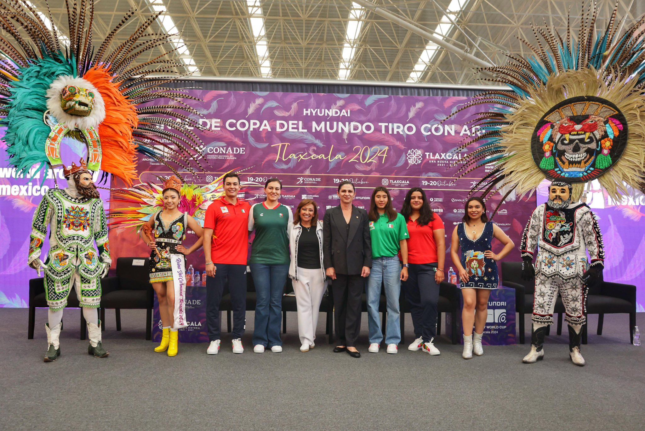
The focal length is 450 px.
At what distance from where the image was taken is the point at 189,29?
11.4m

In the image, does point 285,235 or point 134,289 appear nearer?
point 285,235

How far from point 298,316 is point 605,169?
267 cm

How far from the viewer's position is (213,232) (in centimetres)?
381

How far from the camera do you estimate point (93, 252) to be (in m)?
3.59

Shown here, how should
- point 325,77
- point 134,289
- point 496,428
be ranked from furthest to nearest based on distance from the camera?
point 325,77
point 134,289
point 496,428

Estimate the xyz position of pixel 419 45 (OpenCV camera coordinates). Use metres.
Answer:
(2.61, -4.58, 12.29)

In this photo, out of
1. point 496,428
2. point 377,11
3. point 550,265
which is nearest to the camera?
point 496,428

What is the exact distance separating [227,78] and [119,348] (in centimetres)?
351

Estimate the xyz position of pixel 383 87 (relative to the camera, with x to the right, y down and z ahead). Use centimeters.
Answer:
(82, -171, 607)

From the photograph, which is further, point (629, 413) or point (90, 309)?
point (90, 309)

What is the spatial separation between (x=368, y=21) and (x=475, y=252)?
861 centimetres

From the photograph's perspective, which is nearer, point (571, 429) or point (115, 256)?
point (571, 429)

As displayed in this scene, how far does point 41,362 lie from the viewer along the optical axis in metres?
3.40

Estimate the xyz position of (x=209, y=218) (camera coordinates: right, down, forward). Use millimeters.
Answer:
(-942, 25, 3803)

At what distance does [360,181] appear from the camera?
581cm

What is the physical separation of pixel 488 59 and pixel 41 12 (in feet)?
30.3

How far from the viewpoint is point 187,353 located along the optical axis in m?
3.73

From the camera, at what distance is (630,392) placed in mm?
2828

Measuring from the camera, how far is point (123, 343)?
4105 millimetres

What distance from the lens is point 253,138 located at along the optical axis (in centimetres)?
579

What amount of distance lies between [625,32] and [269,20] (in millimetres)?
9321

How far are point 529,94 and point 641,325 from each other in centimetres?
336
